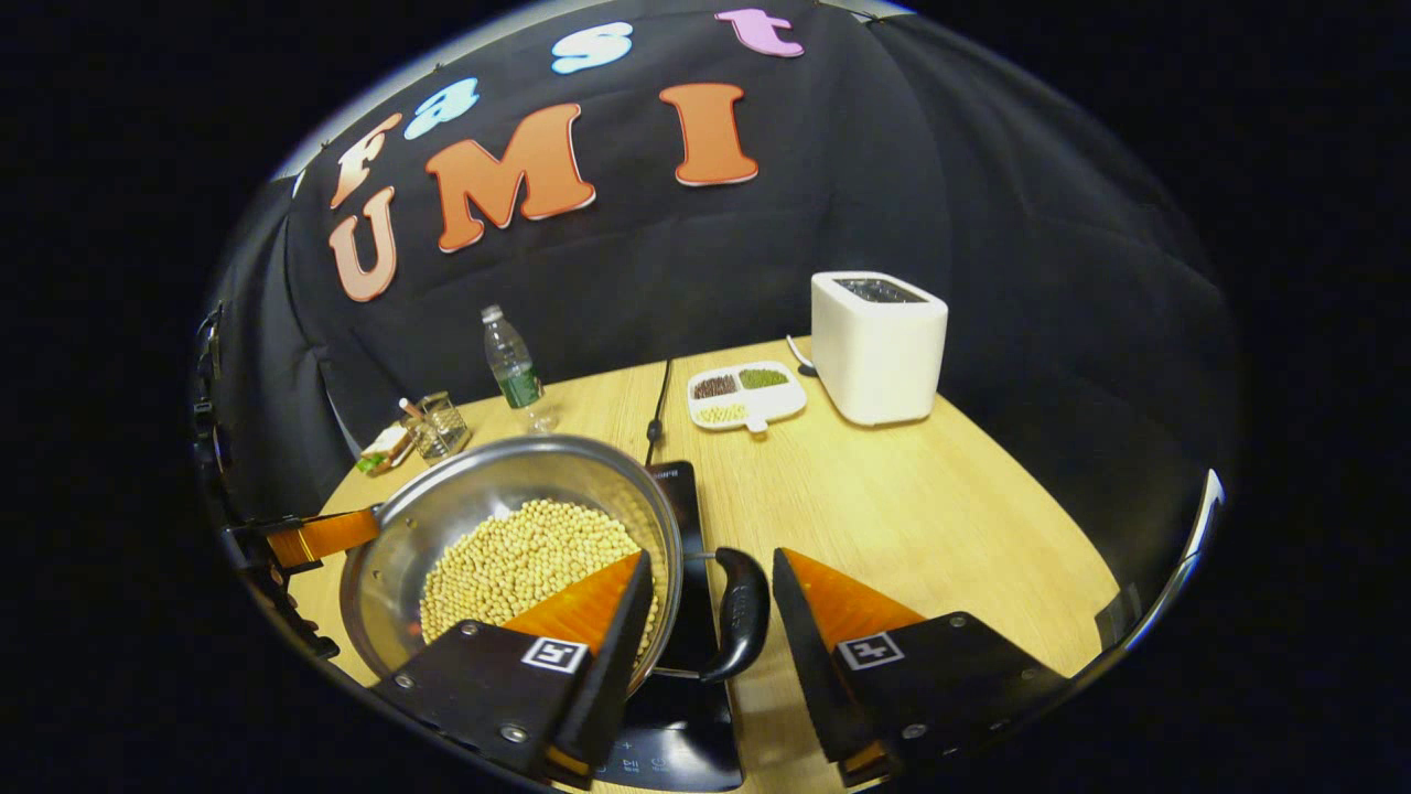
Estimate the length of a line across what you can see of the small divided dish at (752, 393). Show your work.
Actual size ≈ 15.2 cm
Edges: (688, 409), (802, 388)
Size in pixels = √((802 − 688)² + (409 − 388)²) = 116 px
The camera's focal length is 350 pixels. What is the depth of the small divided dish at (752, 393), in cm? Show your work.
Distance from the camera = focal length × actual size ÷ size in pixels = 350 × 15.2 ÷ 116 = 45.9 cm
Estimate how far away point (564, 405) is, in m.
0.57
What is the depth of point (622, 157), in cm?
47.4
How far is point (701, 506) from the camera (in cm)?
32.2
